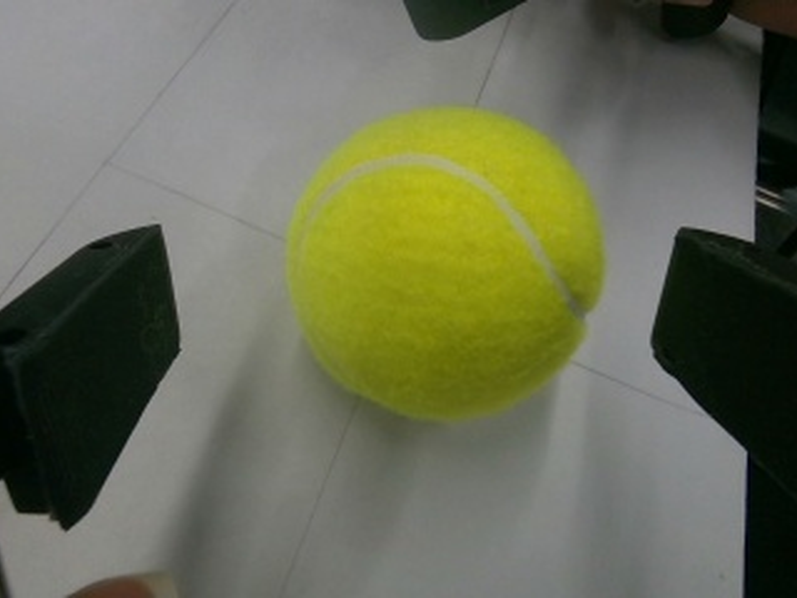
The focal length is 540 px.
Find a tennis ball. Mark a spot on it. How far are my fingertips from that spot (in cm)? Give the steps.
Where the fingertips would meet: at (404, 275), depth ≈ 10.8 cm
Tennis ball: at (444, 250), depth ≈ 9.1 cm
Ahead = object depth - fingertip depth = 9.1 - 10.8 = -1.7 cm
Right of the fingertips ≈ 0.6 cm
Down from the fingertips ≈ -0.4 cm
Distance = √(ahead² + right² + down²) = √((-1.7)² + 0.6² + (-0.4)²) = 1.8 cm
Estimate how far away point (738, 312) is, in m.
0.08
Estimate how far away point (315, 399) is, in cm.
13.8
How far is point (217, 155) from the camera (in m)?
0.16
